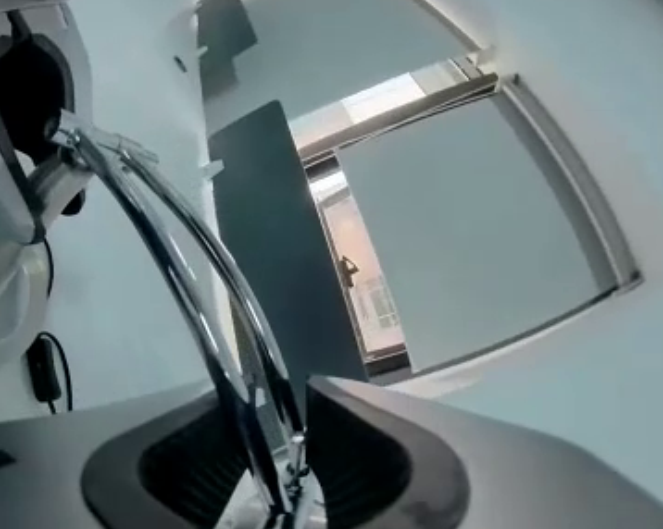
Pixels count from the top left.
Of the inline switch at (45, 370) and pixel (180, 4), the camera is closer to the inline switch at (45, 370).
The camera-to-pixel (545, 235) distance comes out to 703 millimetres.
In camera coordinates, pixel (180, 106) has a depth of 648 millimetres.
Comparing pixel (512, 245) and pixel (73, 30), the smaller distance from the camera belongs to pixel (73, 30).
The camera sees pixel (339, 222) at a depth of 1200 millimetres.
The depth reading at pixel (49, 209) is 91 millimetres.
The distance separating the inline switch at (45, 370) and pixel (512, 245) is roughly 951 millimetres.
